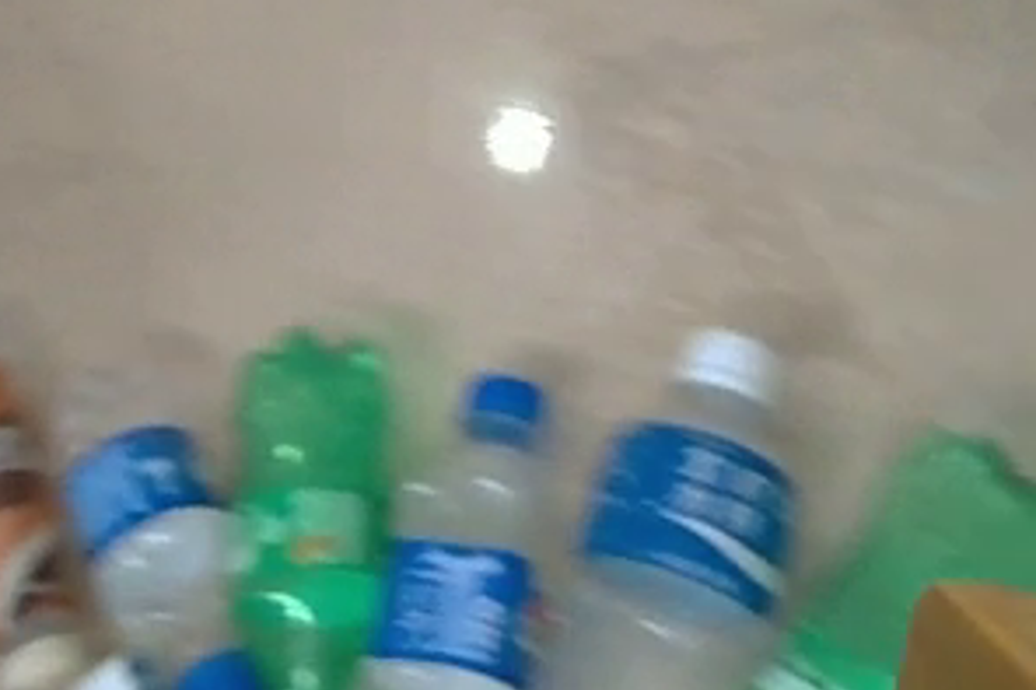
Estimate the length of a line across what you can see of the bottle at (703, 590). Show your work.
Actual size: about 6.2 cm
Endpoints: (579, 564), (778, 607)
Size in pixels = sqrt((778 - 579)^2 + (607 - 564)^2) = 204 px
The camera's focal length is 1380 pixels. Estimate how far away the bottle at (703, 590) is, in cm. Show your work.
Depth = focal length * actual size / size in pixels = 1380 * 6.2 / 204 = 41.9 cm
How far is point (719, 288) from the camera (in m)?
0.532
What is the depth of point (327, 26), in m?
0.709
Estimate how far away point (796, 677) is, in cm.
39.4
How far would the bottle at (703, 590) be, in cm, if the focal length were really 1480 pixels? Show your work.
Depth = focal length * actual size / size in pixels = 1480 * 6.2 / 204 = 45.0 cm
